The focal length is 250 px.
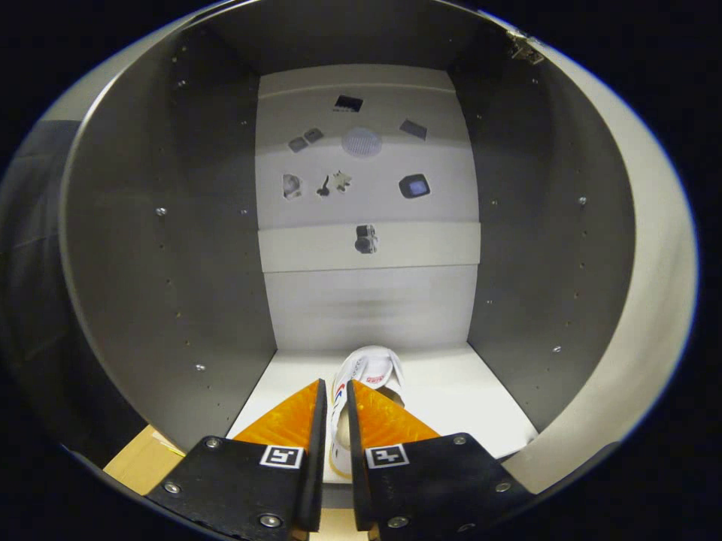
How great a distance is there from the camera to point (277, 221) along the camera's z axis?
34.8 centimetres

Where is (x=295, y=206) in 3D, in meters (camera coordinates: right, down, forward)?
(-0.094, -0.110, 0.345)

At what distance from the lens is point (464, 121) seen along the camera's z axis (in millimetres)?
315

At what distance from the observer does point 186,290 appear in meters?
0.179

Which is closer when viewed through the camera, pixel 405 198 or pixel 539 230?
pixel 539 230

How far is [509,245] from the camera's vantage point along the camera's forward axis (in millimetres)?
273

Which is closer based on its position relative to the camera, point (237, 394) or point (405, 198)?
point (237, 394)

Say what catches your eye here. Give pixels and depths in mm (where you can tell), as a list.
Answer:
- hinge [525,48]
- white shoe [371,372]
- open shoe cabinet [168,248]: 157 mm
- pale back panel [371,300]: 375 mm

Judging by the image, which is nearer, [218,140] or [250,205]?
[218,140]

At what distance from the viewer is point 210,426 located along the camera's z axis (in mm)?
163

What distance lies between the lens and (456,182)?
337 mm

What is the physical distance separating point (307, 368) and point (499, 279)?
1.034 feet

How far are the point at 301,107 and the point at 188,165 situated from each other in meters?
0.248

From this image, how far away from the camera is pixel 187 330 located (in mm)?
174

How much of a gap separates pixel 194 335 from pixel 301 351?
0.234 m

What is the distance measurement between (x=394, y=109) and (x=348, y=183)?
0.575 ft

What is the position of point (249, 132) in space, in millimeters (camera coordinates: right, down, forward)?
(-163, -246, 292)

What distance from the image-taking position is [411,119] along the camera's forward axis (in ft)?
1.051
